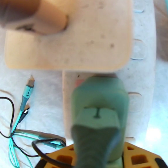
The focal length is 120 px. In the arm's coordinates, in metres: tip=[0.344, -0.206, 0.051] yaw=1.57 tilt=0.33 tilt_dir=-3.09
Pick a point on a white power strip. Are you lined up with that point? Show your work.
White power strip: pixel (143, 64)
Going straight down, the gripper lands at: (101, 121)
Gap right in the picture ≈ 0.033 m
Gap up in the picture ≈ 0.064 m
Picture right, in the arm's axes = (cos(yaw), sin(yaw)) = (cos(1.57), sin(1.57)) = (0.001, 1.000)
Picture up, in the arm's axes = (-sin(yaw), cos(yaw)) = (-1.000, 0.001)
Move = gap right × picture right + gap up × picture up = 0.033 × (0.001, 1.000) + 0.064 × (-1.000, 0.001) = (-0.064, 0.033) m
New position = tip + move = (0.344, -0.206) + (-0.064, 0.033) = (0.280, -0.173) m
Distance to move = √((-0.064)² + 0.033²) = 0.072 m
Lined up (within 0.02 m)? 0.072 ≥ 0.02, so no
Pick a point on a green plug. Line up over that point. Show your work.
Green plug: pixel (98, 104)
Going straight down, the gripper lands at: (101, 121)
Gap right in the picture ≈ -0.003 m
Gap up in the picture ≈ 0.043 m
Picture right, in the arm's axes = (cos(yaw), sin(yaw)) = (cos(1.57), sin(1.57)) = (0.001, 1.000)
Picture up, in the arm's axes = (-sin(yaw), cos(yaw)) = (-1.000, 0.001)
Move = gap right × picture right + gap up × picture up = -0.003 × (0.001, 1.000) + 0.043 × (-1.000, 0.001) = (-0.043, -0.003) m
New position = tip + move = (0.344, -0.206) + (-0.043, -0.003) = (0.301, -0.209) m
Distance to move = √((-0.043)² + (-0.003)²) = 0.043 m
Lined up before the move (within 0.02 m)? 0.043 ≥ 0.02, so no
